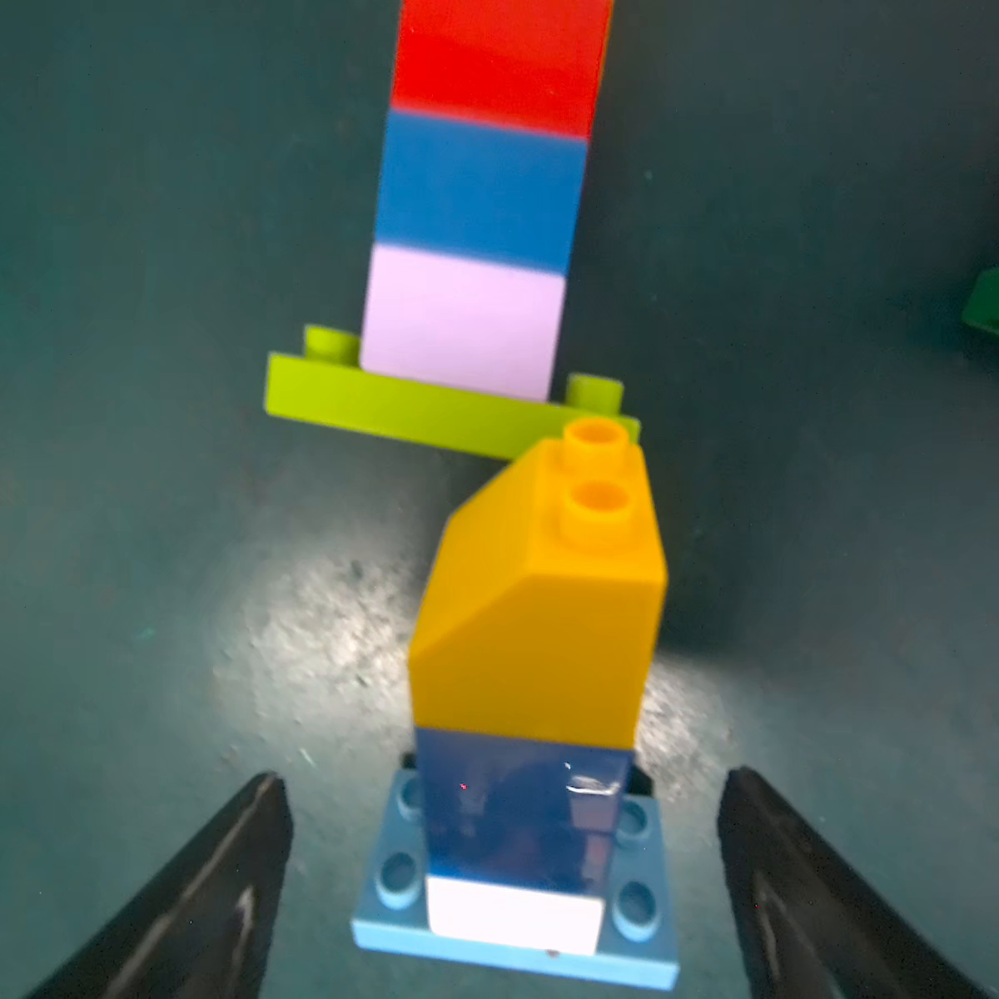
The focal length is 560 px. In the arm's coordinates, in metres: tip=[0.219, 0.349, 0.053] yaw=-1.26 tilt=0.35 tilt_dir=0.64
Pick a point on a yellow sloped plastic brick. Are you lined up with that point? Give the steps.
Yellow sloped plastic brick: pixel (549, 577)
Spot straight below the gripper: (495, 811)
Offset right in the image: about 0.008 m
Offset up in the image: about 0.045 m
Image right, in the arm's axes = (cos(yaw), sin(yaw)) = (cos(-1.26), sin(-1.26)) = (0.306, -0.952)
Image up, in the arm's axes = (-sin(yaw), cos(yaw)) = (0.952, 0.306)
Move = offset right * image right + offset up * image up = 0.008 * (0.306, -0.952) + 0.045 * (0.952, 0.306) = (0.045, 0.006) m
Target = tip + move = (0.219, 0.349) + (0.045, 0.006) = (0.264, 0.355) m
Length of the move = sqrt(0.045^2 + 0.006^2) = 0.045 m
Lined up (within 0.02 m)? 0.045 >= 0.02, so no
